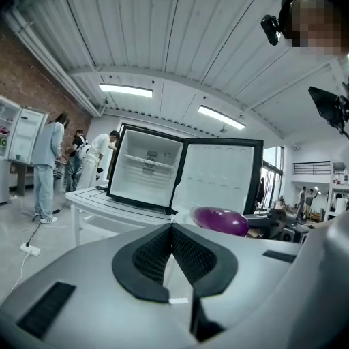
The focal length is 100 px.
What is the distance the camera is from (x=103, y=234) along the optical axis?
515 mm

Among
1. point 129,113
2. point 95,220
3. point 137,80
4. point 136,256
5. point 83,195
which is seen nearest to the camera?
point 136,256

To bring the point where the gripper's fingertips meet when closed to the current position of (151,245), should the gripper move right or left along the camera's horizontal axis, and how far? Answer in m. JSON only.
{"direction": "left", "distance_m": 0.020}

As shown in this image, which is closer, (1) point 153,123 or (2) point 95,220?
(2) point 95,220

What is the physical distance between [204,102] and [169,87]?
0.879 meters

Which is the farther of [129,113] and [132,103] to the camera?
[129,113]

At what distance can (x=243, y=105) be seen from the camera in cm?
180.2

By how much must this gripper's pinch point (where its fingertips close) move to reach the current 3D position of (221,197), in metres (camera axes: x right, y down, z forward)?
(0.218, 0.058, 0.348)

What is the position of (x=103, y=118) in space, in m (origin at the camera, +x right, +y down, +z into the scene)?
(-2.624, -2.105, 3.049)

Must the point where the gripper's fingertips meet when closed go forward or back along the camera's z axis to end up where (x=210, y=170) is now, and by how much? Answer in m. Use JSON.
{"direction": "forward", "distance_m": 0.401}

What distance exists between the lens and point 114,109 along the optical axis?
3036mm

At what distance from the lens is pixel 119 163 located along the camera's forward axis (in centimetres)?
60.8

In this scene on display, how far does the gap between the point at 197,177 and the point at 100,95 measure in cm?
380.0

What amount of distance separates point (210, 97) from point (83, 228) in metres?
2.866

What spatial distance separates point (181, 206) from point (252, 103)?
2.632 metres

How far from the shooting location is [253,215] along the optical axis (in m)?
0.188

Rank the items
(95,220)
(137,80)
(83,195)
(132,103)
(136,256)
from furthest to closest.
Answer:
(132,103), (137,80), (95,220), (83,195), (136,256)

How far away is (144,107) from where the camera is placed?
2.835m

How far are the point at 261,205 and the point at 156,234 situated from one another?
17.970 ft

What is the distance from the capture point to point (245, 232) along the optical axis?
124mm

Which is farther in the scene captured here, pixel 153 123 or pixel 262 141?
pixel 153 123

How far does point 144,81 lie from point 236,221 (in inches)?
108.49

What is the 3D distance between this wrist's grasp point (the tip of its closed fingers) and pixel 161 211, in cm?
58.4

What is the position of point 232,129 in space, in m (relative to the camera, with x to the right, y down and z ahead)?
(1.838, -1.415, 2.864)

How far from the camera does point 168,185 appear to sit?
774 millimetres

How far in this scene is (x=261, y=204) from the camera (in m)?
3.720

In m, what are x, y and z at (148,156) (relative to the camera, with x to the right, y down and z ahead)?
(-0.214, -0.143, 0.818)
